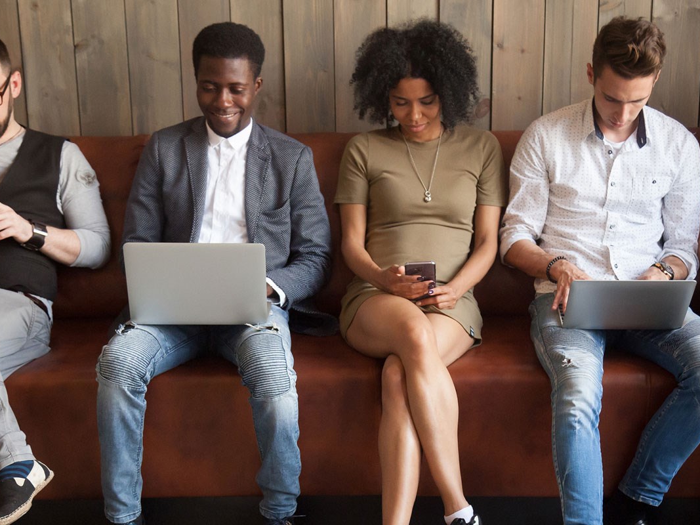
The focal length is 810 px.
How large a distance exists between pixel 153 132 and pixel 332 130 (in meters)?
0.52

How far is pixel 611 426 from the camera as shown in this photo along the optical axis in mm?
1703

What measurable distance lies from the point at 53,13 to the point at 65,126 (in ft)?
1.06

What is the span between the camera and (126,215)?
2.02m

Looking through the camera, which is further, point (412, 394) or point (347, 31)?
point (347, 31)

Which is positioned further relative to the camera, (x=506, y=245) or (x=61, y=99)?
(x=61, y=99)

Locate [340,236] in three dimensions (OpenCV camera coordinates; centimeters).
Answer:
(-3, -7, 216)

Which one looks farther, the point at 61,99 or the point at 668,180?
the point at 61,99

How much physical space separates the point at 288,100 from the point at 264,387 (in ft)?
3.36

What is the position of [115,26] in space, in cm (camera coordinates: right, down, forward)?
(-67, -68, 235)

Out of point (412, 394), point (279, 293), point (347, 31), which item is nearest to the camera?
point (412, 394)

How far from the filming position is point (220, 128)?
2.01 meters

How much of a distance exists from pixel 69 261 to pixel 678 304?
145 centimetres

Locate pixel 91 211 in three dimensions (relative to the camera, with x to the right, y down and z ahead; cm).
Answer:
(-67, -13, 211)

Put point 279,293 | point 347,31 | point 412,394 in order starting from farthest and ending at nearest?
1. point 347,31
2. point 279,293
3. point 412,394

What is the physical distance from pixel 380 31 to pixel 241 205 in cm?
56

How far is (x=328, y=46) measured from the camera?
2330mm

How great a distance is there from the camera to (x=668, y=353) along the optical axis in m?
1.69

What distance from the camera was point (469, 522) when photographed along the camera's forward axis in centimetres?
155

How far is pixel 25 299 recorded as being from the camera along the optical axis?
1.96 meters

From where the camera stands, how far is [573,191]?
6.34ft

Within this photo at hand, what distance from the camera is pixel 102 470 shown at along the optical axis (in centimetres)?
170

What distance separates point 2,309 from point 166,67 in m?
0.87
